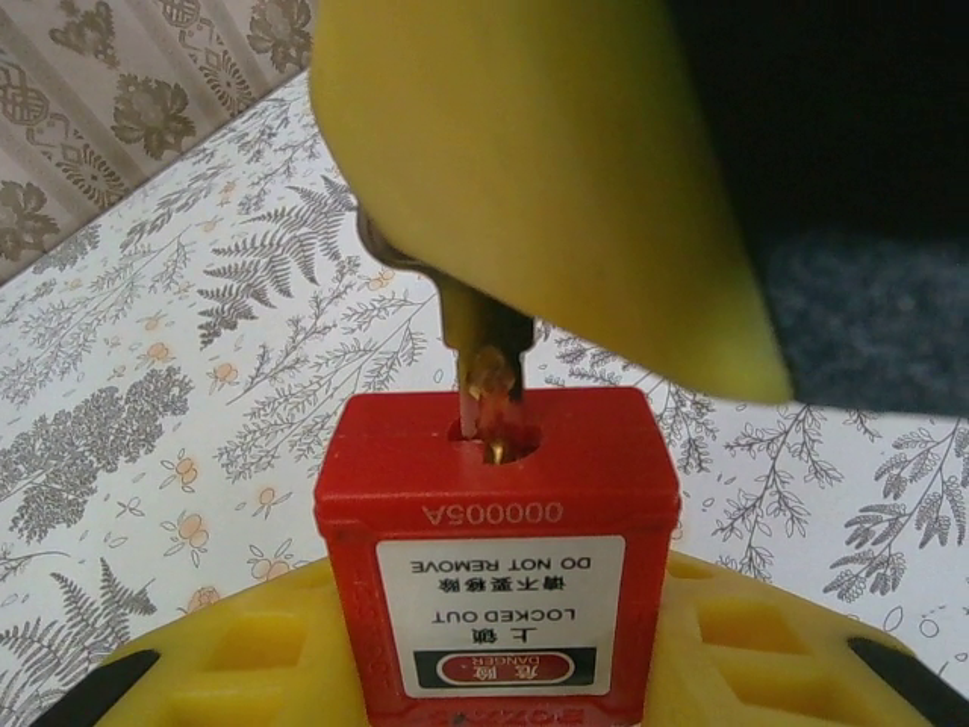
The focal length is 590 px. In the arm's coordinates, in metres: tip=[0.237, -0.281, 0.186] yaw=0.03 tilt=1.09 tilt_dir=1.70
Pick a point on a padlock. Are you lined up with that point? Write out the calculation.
Padlock: at (495, 561)
Where the gripper would land, going straight down: (500, 580)
Gap right in the picture ~ 0.006 m
Gap up in the picture ~ -0.007 m, after correcting for the viewing angle (in raw pixels, the point is above the landing spot)
Picture right, in the arm's axes = (cos(yaw), sin(yaw)) = (cos(0.03), sin(0.03)) = (1.000, 0.030)
Picture up, in the arm's axes = (-sin(yaw), cos(yaw)) = (-0.030, 1.000)
Move = gap right * picture right + gap up * picture up = 0.006 * (1.000, 0.030) + (-0.007) * (-0.030, 1.000) = (0.006, -0.007) m
Goal = tip + move = (0.237, -0.281) + (0.006, -0.007) = (0.243, -0.288) m
Length of the move = sqrt(0.006**2 + (-0.007)**2) = 0.009 m
Lined up (within 0.02 m)? 0.009 < 0.02, so yes
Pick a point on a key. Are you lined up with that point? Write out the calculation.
Key: at (488, 356)
Where the gripper would land, going straight down: (500, 580)
Gap right in the picture ~ 0.008 m, after correcting for the viewing angle (in raw pixels, the point is left of the landing spot)
Gap up in the picture ~ 0.011 m
Picture right, in the arm's axes = (cos(yaw), sin(yaw)) = (cos(0.03), sin(0.03)) = (1.000, 0.030)
Picture up, in the arm's axes = (-sin(yaw), cos(yaw)) = (-0.030, 1.000)
Move = gap right * picture right + gap up * picture up = 0.008 * (1.000, 0.030) + 0.011 * (-0.030, 1.000) = (0.008, 0.011) m
Goal = tip + move = (0.237, -0.281) + (0.008, 0.011) = (0.245, -0.270) m
Length of the move = sqrt(0.008**2 + 0.011**2) = 0.014 m
Lined up (within 0.02 m)? 0.014 < 0.02, so yes
